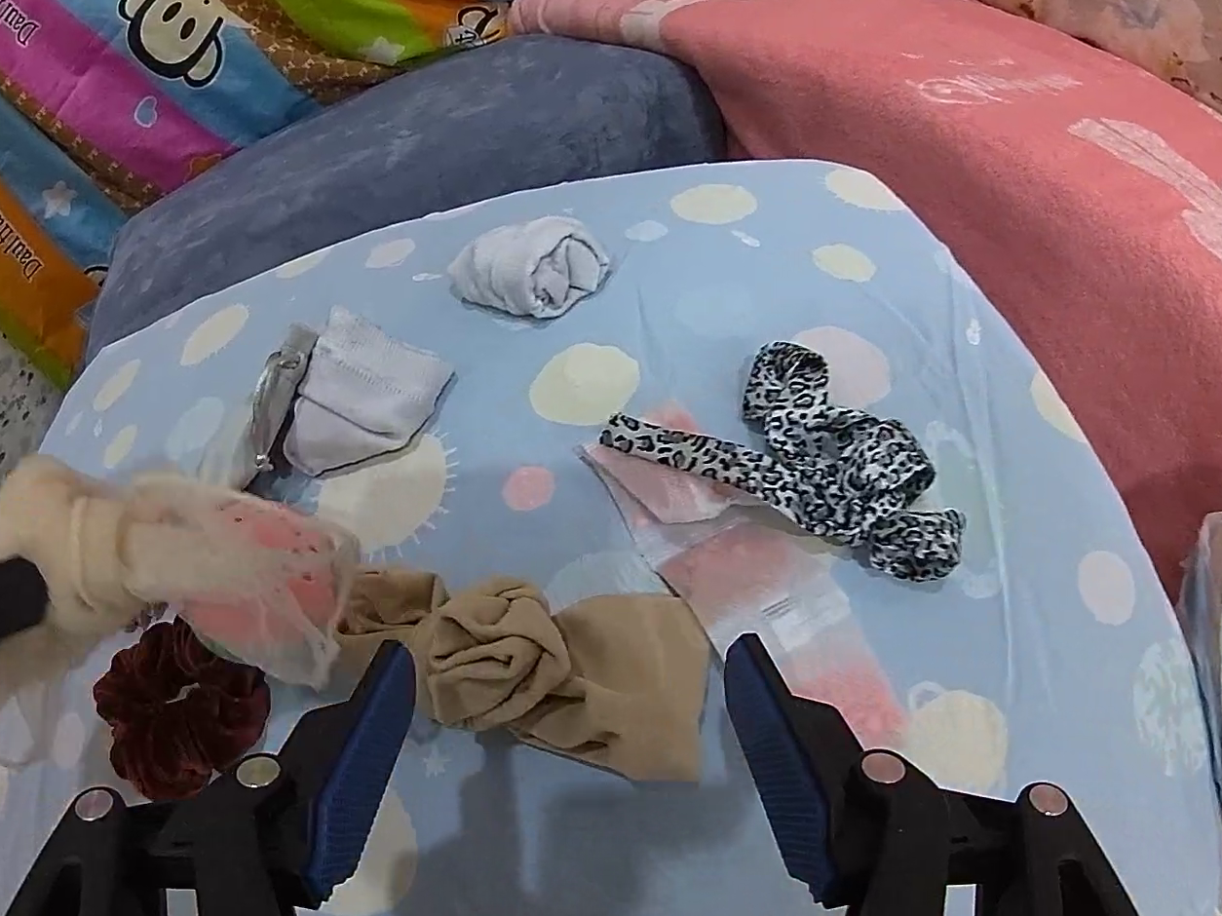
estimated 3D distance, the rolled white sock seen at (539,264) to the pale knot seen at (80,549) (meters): 0.210
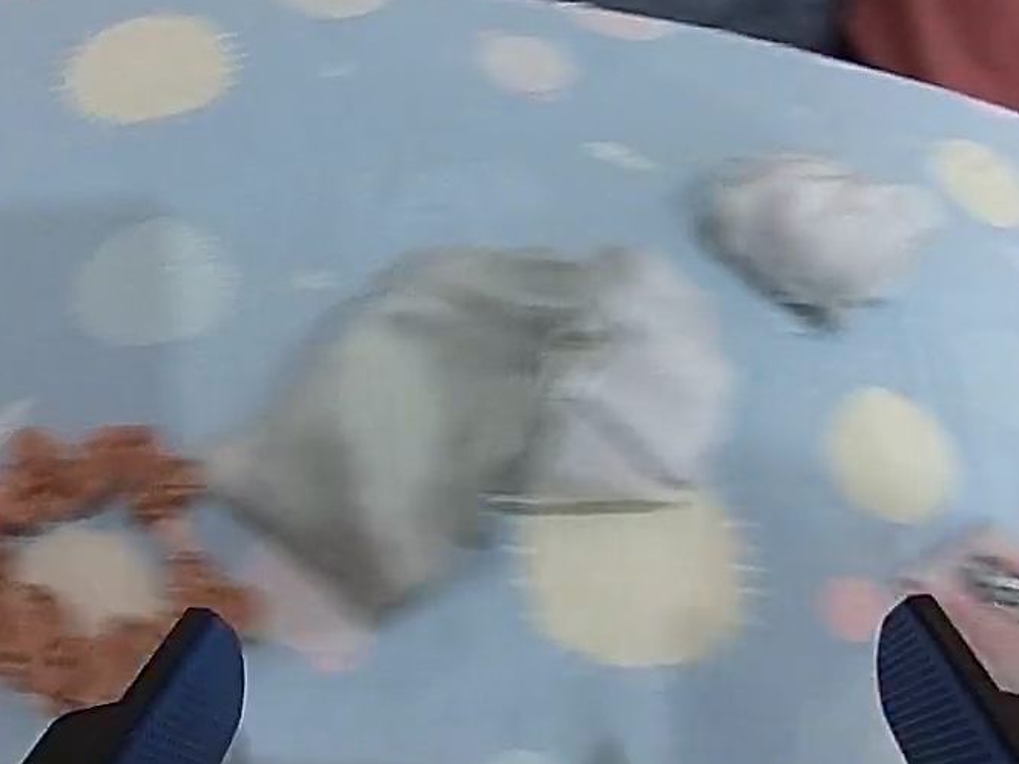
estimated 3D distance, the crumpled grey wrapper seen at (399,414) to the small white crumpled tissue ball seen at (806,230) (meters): 0.138
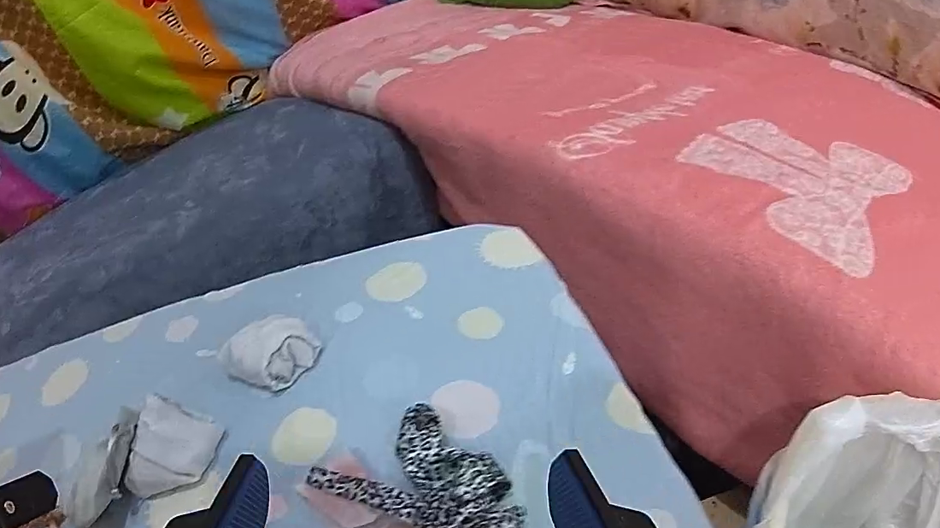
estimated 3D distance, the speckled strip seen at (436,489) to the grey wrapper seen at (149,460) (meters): 0.185
